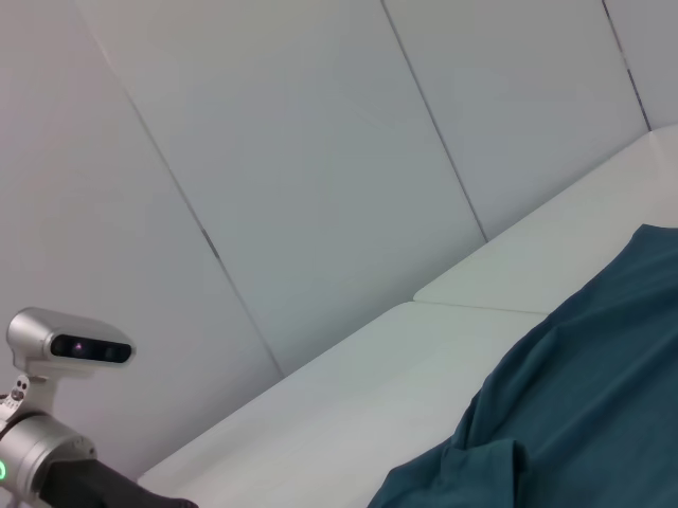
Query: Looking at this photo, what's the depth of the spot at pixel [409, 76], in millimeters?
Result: 980 mm.
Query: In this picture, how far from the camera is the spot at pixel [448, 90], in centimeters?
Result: 100.2 cm.
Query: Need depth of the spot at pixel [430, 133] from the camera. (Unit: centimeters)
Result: 99.9 cm.
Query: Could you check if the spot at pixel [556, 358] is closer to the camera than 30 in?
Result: Yes.
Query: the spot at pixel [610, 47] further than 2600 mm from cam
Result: No.
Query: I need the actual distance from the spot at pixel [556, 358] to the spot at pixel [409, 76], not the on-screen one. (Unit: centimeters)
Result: 54.4 cm.
